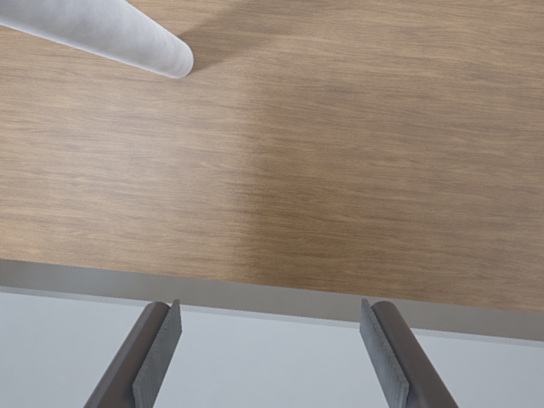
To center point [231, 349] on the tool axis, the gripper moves 0.02 m to the left and 0.05 m down.
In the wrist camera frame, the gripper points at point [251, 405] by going down.
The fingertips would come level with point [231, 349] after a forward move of 0.04 m.
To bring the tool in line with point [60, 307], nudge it left.
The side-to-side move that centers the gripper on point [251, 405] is 0.01 m to the left.
